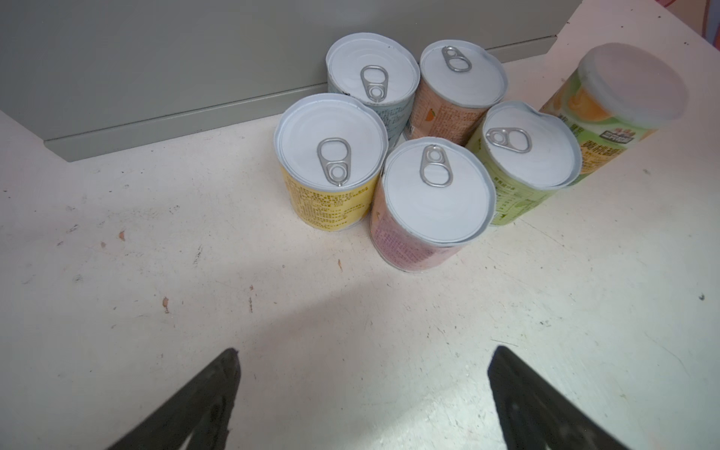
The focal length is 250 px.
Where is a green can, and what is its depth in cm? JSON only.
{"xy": [526, 155], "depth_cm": 18.1}
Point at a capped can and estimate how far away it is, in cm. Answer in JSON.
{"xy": [623, 89], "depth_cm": 18.2}
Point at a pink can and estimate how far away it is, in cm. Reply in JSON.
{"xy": [432, 194], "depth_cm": 16.1}
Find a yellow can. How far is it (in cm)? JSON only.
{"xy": [331, 164], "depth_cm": 16.1}
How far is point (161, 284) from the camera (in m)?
0.179
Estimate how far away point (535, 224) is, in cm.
23.1
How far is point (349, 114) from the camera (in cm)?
17.8
